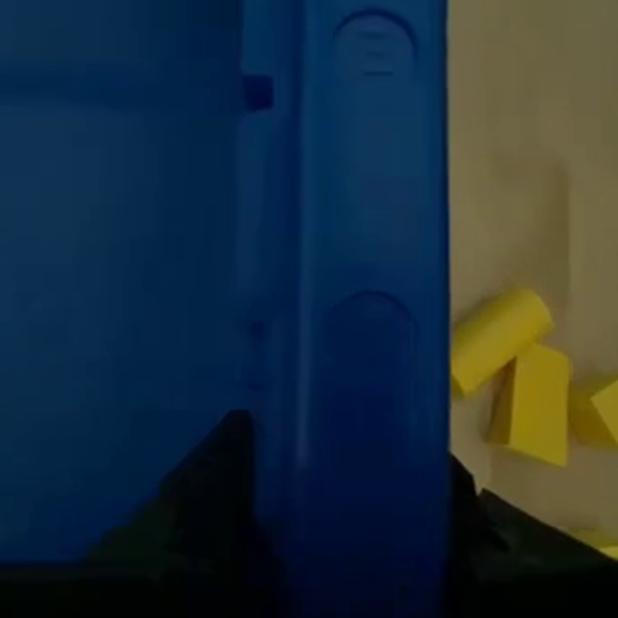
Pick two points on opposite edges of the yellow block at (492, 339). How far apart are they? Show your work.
True size ≈ 3.0 cm
Opposite edges: (472, 315), (509, 360)
Apparent size = √((509 - 472)² + (360 - 315)²) = 58 px
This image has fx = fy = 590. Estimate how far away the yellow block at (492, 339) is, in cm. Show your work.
Depth = focal length × true size / apparent size = 590 × 3.0 / 58 = 30.5 cm
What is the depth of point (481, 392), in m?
0.31
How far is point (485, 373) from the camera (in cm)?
28.8
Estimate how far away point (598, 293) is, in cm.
32.5
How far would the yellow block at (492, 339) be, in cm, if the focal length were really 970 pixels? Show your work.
Depth = focal length × true size / apparent size = 970 × 3.0 / 58 = 50.2 cm
